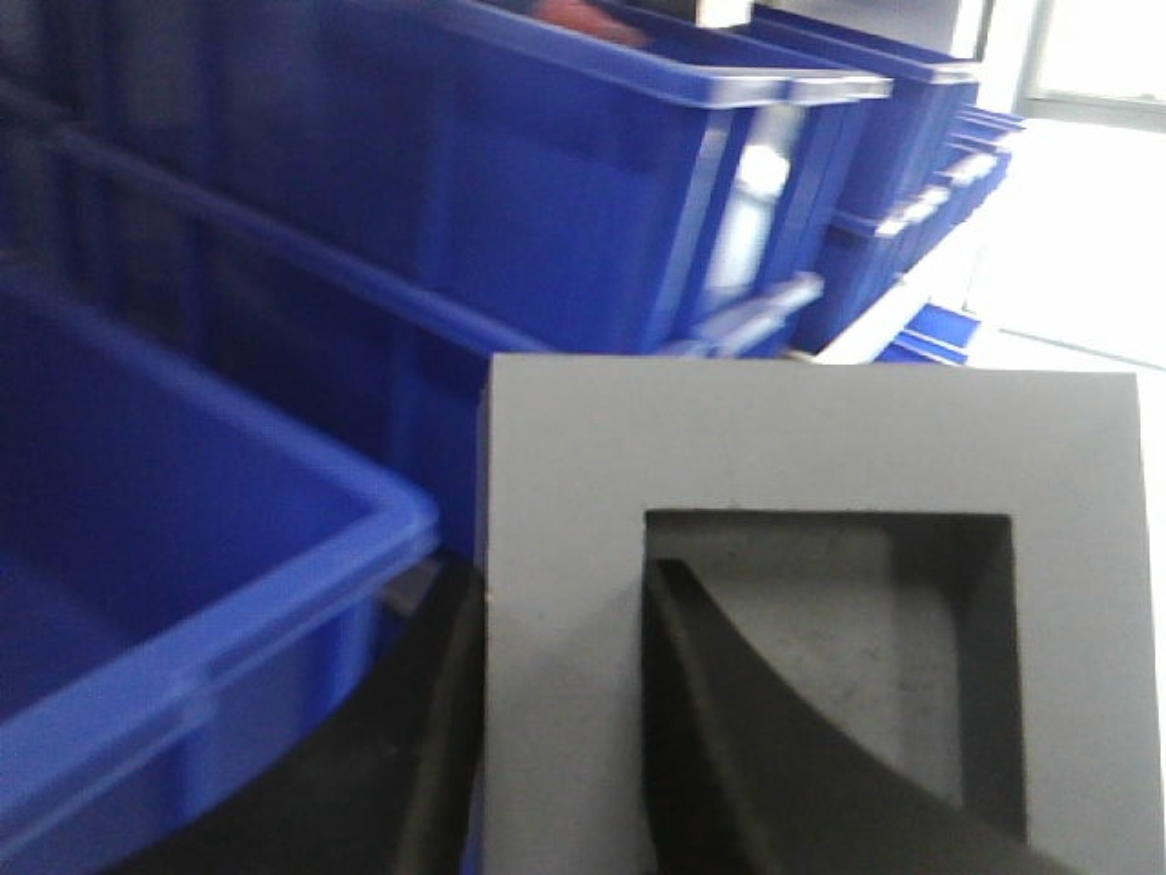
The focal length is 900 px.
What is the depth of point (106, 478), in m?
0.425
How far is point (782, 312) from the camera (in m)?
0.616
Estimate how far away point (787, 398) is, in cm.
11.9
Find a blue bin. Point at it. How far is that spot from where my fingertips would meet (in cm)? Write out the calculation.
Where the fingertips would meet: pixel (563, 622), depth ≈ 12.0 cm
Blue bin: pixel (532, 168), depth ≈ 45.7 cm
Forward = object depth - fingertip depth = 45.7 - 12.0 = 33.7 cm
Right of the fingertips ≈ -1.5 cm
Down from the fingertips ≈ -14.7 cm
Total distance = √(forward² + right² + down²) = √(33.7² + (-1.5)² + (-14.7)²) = 36.8 cm
